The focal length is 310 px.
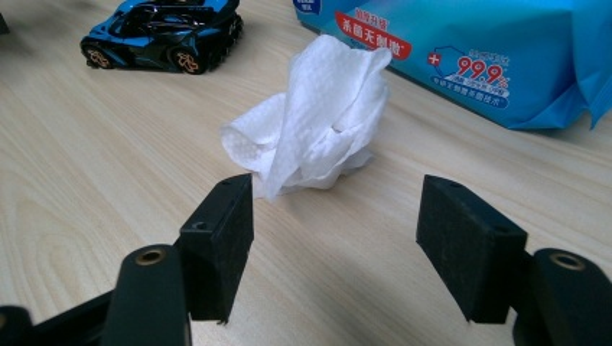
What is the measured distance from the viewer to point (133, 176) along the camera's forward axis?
0.189 m

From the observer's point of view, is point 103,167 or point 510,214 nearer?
point 510,214

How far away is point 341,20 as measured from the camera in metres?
0.200

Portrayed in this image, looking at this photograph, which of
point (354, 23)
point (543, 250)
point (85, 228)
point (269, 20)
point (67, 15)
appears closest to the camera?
point (543, 250)

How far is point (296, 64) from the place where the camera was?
0.147 m

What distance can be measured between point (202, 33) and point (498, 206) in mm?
211

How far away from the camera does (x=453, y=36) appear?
0.499 ft

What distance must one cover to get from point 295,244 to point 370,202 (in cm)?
4.1

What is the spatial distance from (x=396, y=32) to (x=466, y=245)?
13.9 centimetres

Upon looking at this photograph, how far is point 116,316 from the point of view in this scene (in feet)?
0.163

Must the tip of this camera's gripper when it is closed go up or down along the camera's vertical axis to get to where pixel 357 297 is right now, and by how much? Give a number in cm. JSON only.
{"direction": "down", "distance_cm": 4.4}

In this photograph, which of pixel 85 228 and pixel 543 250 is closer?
pixel 543 250

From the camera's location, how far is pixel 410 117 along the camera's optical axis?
0.582 feet

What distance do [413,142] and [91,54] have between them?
0.857 feet

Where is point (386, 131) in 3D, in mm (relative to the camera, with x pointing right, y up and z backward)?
(45, 23, -175)

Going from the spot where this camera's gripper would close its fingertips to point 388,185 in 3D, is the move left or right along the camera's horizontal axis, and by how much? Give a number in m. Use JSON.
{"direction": "right", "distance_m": 0.032}

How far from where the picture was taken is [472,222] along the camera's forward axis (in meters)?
0.072

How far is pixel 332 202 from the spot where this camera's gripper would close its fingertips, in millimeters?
44

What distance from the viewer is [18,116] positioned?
249 mm

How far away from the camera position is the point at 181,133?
0.667 feet

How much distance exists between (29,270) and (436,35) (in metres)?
0.243

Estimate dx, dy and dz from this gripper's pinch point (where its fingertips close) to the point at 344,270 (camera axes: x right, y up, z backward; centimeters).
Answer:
(0.8, -3.5, -2.2)

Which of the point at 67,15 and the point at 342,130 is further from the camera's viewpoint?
the point at 67,15

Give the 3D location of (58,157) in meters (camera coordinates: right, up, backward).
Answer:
(-0.167, 0.010, -0.211)

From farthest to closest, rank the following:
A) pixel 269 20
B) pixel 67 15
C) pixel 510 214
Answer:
1. pixel 67 15
2. pixel 269 20
3. pixel 510 214

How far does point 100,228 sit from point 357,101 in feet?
0.500

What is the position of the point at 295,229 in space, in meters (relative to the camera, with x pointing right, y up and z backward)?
(-0.005, -0.027, -0.150)
